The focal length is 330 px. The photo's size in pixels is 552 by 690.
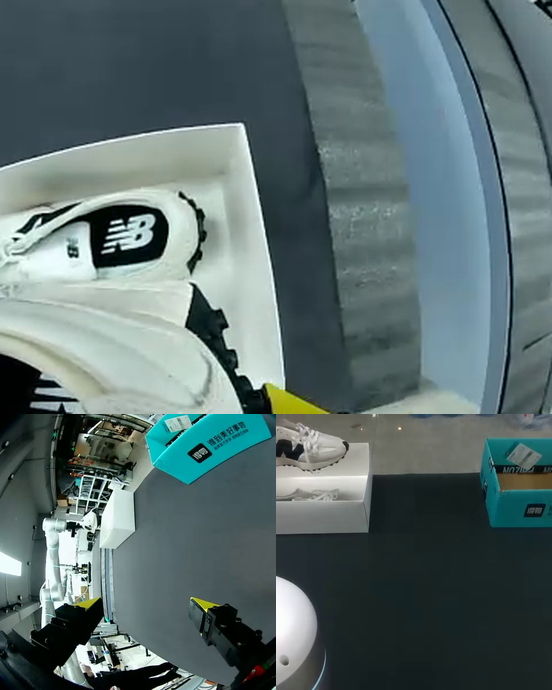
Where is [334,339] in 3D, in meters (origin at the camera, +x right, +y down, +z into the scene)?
(0.074, 0.154, 0.358)

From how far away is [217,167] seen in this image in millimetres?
319

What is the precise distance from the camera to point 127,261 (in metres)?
0.278

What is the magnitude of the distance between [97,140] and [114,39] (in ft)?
0.500

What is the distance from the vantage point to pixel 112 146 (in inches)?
8.03

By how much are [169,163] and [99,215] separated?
87 mm

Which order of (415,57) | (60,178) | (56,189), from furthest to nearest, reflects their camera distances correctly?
(415,57) → (56,189) → (60,178)

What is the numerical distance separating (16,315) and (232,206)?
26.6 centimetres

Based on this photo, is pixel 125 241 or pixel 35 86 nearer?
pixel 125 241

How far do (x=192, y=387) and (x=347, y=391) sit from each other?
0.354 metres

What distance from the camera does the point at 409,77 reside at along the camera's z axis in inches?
23.59

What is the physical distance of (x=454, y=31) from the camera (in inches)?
21.04

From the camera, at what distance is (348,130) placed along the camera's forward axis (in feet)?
1.324

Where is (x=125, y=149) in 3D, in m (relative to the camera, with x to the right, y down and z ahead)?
(-0.108, -0.046, 0.217)

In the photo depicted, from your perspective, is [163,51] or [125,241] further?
[163,51]

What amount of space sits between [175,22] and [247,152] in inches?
11.46

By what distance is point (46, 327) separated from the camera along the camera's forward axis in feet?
0.209

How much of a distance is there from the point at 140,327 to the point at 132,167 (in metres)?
0.212

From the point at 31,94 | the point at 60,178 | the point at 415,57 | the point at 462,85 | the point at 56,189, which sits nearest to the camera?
the point at 60,178

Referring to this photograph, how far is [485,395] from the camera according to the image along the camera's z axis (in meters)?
0.482

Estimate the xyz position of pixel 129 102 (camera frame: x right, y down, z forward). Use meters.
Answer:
(-0.167, -0.131, 0.343)

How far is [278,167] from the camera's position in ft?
1.218

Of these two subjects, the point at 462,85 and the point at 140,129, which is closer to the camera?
the point at 140,129
